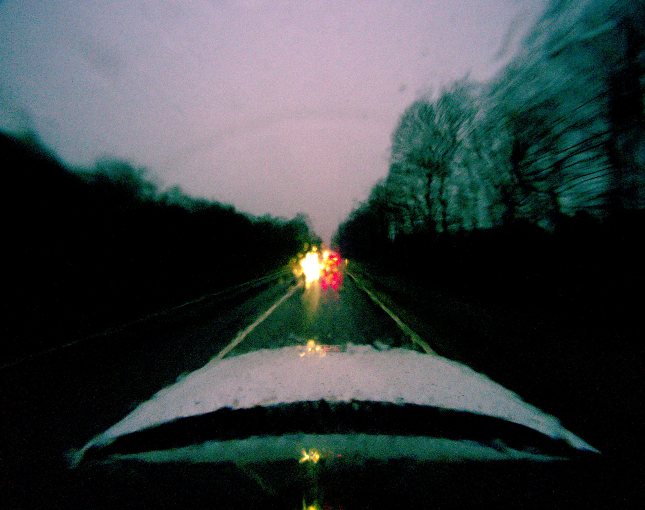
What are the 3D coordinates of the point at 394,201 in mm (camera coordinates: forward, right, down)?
(24170, 6754, -5190)

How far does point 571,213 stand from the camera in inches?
402

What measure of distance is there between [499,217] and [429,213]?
29.3ft

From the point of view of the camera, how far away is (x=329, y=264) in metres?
25.1

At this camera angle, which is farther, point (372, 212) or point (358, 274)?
point (372, 212)

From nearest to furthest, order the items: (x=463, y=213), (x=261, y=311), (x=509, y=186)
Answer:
(x=261, y=311) → (x=509, y=186) → (x=463, y=213)

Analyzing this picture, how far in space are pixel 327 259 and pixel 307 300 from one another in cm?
1724

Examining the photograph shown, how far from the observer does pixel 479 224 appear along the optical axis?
19.5 meters

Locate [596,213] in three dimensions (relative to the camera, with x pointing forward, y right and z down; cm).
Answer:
(936, 1045, -155)

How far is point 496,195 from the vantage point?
12.8m

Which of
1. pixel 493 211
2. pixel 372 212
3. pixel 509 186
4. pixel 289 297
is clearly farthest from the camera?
pixel 372 212

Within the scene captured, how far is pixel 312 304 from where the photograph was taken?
7.31m

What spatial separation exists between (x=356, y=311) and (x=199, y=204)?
96.0 feet

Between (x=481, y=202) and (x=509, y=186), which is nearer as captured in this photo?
(x=509, y=186)

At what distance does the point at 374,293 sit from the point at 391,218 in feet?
62.3

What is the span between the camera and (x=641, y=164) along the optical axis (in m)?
13.4

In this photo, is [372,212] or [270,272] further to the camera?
[372,212]

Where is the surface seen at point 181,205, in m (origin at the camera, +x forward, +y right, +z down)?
(29.83, -17.96, -5.88)

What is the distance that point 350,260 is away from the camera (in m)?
35.0

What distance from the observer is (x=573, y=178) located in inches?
399

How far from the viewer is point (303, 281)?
47.6 feet

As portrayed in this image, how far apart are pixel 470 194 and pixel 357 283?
12480 mm

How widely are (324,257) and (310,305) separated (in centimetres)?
1785
